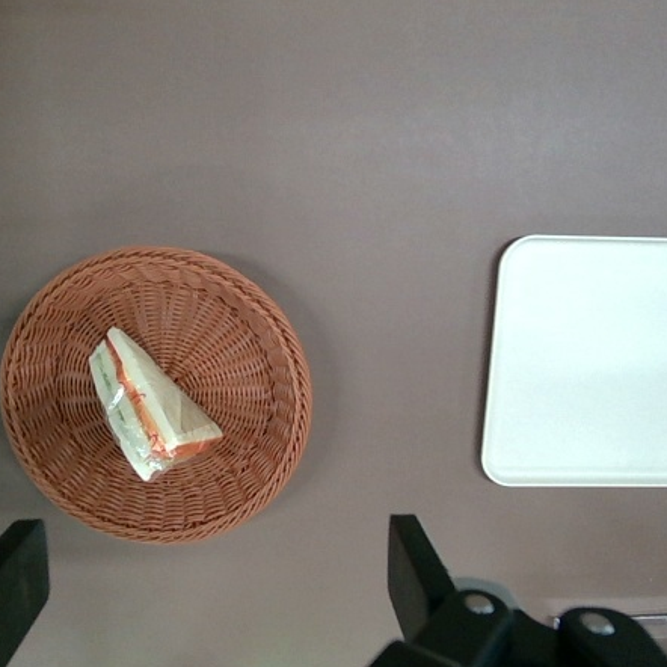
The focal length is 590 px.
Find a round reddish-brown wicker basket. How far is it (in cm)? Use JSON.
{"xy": [246, 323], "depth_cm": 57.4}
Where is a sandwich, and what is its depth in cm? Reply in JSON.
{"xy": [153, 406], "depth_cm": 50.4}
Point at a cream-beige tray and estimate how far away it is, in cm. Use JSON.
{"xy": [630, 361], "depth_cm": 60.3}
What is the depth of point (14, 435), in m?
0.556
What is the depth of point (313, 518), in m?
0.639
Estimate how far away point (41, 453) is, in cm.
57.2
